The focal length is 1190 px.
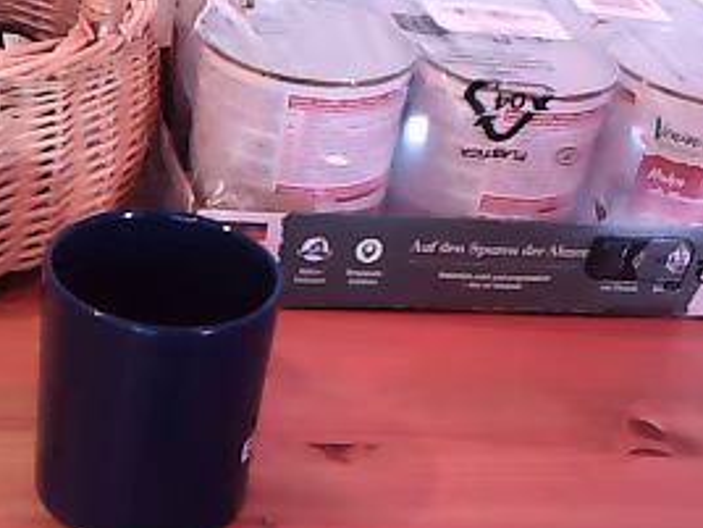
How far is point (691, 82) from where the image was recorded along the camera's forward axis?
585 millimetres

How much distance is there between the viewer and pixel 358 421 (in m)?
0.508

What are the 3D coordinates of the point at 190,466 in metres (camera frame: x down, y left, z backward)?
(0.069, 0.055, -0.402)

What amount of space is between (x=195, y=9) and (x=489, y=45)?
14.3 cm

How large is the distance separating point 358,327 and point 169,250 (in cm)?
15.2

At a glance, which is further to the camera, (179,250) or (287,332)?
(287,332)

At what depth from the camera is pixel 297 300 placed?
572 mm

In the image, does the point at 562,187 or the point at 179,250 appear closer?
the point at 179,250

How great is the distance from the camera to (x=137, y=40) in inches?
21.58

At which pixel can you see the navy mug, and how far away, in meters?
[158, 374], 0.376 meters

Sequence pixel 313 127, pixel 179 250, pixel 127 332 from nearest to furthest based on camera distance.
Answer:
1. pixel 127 332
2. pixel 179 250
3. pixel 313 127

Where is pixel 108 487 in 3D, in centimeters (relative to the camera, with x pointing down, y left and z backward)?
(7.7, 8.3, -40.2)

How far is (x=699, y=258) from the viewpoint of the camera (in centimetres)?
61.5

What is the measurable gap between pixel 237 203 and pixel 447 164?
0.328 ft

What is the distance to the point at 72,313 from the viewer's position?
0.376m

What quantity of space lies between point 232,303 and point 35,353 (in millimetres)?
118

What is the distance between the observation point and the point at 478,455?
0.502 meters

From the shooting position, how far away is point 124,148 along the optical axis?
562mm
